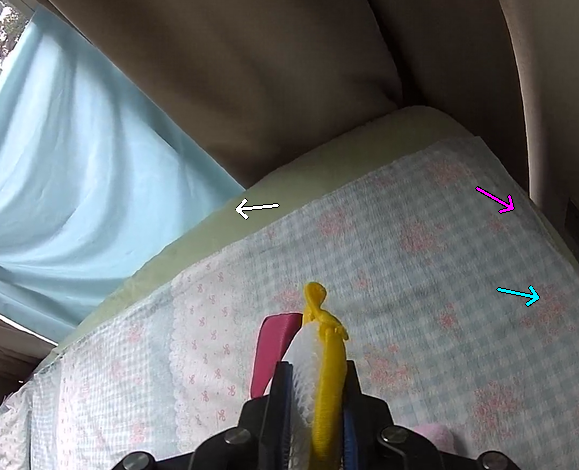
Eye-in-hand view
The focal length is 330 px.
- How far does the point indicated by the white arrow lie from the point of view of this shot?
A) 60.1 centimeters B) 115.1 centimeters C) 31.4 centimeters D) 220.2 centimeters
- A
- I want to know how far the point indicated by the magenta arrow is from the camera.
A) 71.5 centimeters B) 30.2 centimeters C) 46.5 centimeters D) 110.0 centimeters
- B
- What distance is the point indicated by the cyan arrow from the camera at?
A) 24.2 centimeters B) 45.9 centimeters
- A
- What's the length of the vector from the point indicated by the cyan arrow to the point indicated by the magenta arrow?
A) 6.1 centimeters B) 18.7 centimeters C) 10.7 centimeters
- C
